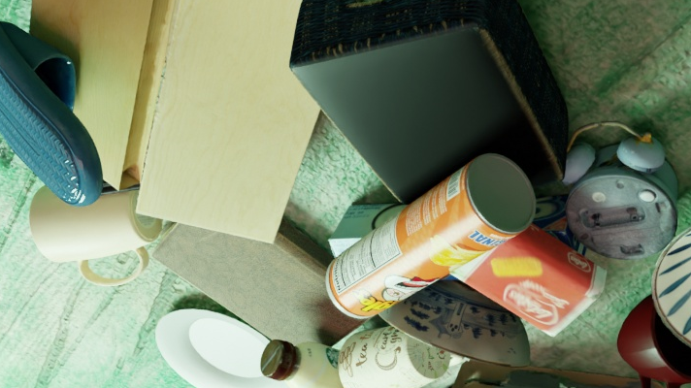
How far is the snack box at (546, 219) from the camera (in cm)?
79.8
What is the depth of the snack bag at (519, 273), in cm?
73.4
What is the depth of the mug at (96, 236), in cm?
89.1
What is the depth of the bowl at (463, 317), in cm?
83.1
